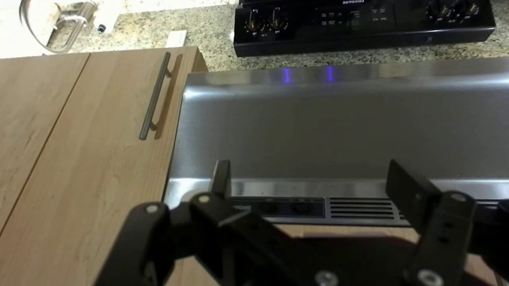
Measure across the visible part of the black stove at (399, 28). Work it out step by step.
Actual span ≈ 76.6 cm
Opposite edges: (234, 28), (494, 28)
Span in pixels = 494 - 234 = 260 px
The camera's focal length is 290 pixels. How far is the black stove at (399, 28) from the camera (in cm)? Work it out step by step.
Depth = focal length * actual span / span in pixels = 290 * 76.6 / 260 = 85.4 cm
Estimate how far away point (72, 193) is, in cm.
48.4
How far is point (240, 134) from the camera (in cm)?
39.5
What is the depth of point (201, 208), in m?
0.11
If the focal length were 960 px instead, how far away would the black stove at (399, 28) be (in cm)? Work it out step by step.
Depth = focal length * actual span / span in pixels = 960 * 76.6 / 260 = 282.8 cm
